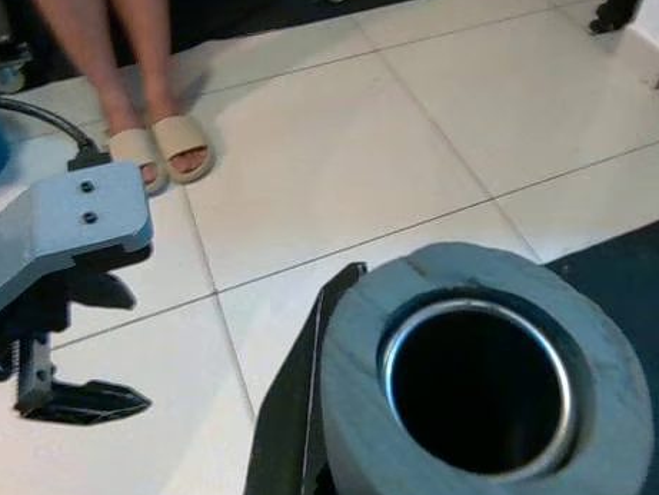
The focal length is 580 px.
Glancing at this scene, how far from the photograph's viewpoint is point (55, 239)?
26.1cm

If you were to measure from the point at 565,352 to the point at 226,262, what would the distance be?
103.3 cm

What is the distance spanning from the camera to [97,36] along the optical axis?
1.19 metres

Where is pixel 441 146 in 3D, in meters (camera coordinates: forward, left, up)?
(1.213, -0.237, 0.215)

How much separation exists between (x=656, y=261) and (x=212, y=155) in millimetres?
881

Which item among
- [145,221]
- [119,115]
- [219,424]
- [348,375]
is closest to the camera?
[348,375]

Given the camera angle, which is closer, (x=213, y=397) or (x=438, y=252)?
(x=438, y=252)

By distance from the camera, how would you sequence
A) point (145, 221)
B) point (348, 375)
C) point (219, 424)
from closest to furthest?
point (348, 375)
point (145, 221)
point (219, 424)

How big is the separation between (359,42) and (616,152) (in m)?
0.68

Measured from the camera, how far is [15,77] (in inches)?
53.36

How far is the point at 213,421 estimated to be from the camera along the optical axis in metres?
0.91

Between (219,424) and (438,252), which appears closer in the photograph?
(438,252)

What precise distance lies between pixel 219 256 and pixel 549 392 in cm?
104.5

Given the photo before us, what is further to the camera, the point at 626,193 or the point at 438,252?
the point at 626,193

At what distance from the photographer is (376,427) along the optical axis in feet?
0.22

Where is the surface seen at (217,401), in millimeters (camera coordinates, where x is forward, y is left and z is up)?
(926, 171, -235)

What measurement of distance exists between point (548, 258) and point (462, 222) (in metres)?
0.17

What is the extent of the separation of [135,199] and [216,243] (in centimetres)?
84.5

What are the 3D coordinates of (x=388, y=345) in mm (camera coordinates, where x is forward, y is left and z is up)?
(64, -6, -11)

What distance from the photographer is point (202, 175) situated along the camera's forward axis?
1.20 metres

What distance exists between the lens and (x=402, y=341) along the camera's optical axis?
2.57 inches

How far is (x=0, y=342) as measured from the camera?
298 mm

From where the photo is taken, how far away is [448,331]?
6.9cm
